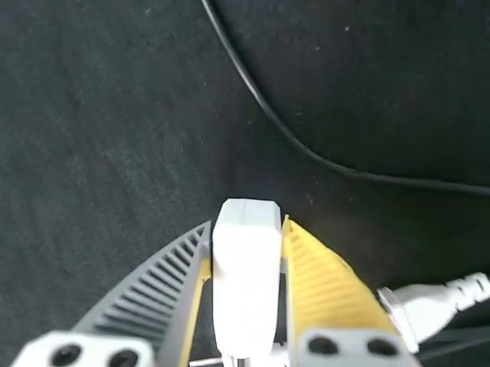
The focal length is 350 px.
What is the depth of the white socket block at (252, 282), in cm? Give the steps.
Real size ≈ 2.2 cm
Endpoints: (212, 282), (279, 282)
Size in the image = 279 - 212 = 67 px
Depth = focal length · real size / size in the image = 350 · 2.2 / 67 = 11.5 cm
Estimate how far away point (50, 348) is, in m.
0.069
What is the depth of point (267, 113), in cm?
11.0
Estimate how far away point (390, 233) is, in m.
0.123
